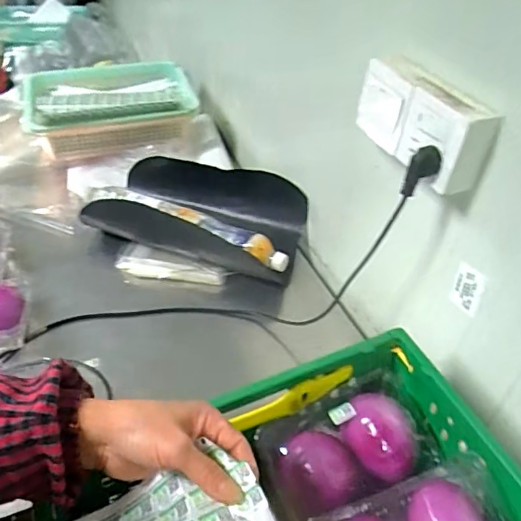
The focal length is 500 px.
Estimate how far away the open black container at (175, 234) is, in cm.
90.4
